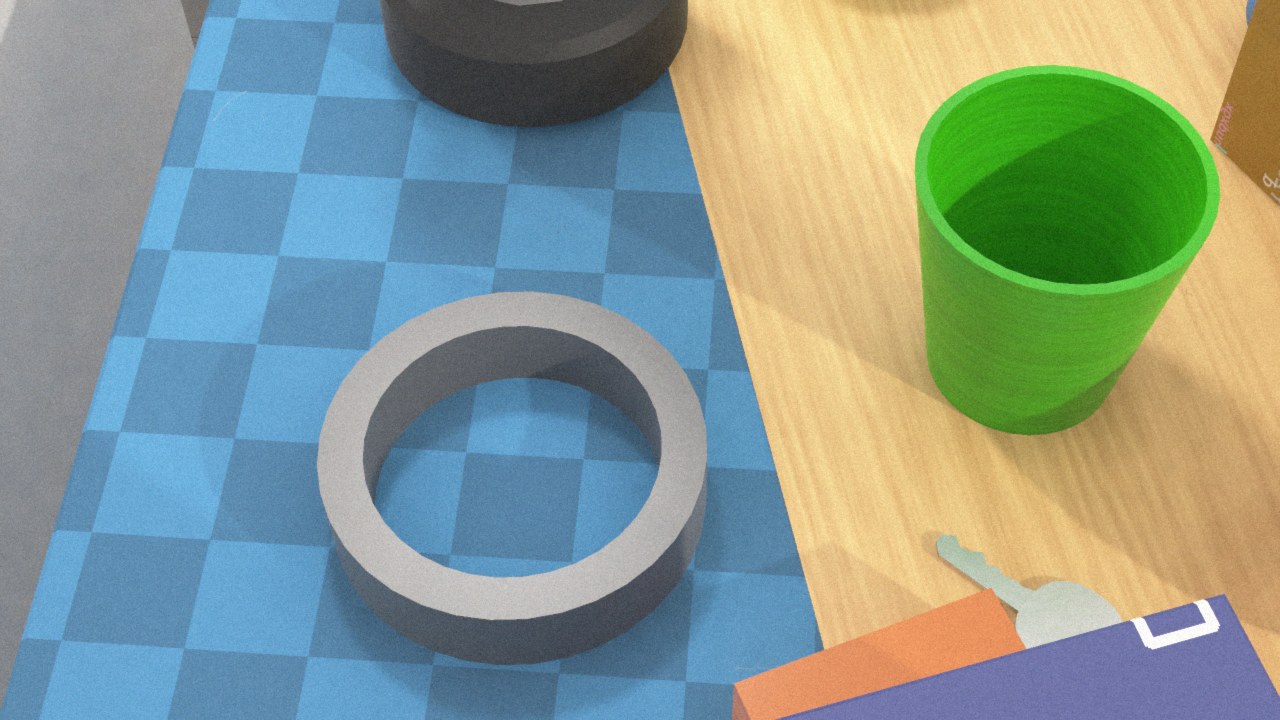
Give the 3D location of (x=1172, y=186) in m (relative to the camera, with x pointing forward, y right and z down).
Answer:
(0.489, 0.135, -0.044)

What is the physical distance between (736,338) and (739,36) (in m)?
0.12

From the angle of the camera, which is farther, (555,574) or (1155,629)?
(555,574)

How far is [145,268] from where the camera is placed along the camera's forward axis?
55.7 centimetres

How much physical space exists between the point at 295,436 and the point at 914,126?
0.21 m

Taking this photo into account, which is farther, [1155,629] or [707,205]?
[707,205]

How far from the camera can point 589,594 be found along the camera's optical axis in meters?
0.47

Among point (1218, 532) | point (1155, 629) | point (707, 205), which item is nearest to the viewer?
point (1155, 629)

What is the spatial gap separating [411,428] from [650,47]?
14.0 cm

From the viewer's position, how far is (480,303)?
51.8cm

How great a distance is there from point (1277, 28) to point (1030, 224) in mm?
87

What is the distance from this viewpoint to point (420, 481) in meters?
0.51

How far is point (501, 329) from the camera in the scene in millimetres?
514

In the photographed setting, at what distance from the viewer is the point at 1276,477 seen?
20.10 inches

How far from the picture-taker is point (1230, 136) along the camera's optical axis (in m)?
0.57

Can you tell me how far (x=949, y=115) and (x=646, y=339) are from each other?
0.10 metres

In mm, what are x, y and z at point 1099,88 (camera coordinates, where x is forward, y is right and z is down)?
(492, 117, -69)

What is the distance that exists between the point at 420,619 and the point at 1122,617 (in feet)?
0.58

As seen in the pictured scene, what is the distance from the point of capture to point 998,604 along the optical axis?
462 millimetres

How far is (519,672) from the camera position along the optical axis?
481 mm

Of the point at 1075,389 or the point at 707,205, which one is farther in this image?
the point at 707,205

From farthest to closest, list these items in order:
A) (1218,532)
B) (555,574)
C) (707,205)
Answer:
(707,205) > (1218,532) > (555,574)

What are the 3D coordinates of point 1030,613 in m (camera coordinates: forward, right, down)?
(0.485, 0.098, 0.064)
